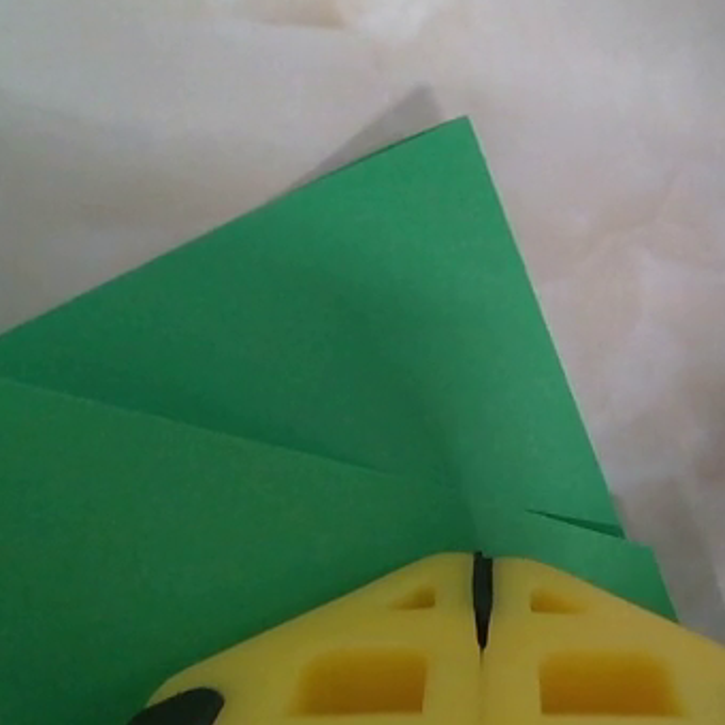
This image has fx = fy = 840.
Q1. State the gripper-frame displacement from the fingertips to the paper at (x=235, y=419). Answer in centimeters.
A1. left by 2.3 centimetres, up by 2.8 centimetres, back by 0.5 centimetres

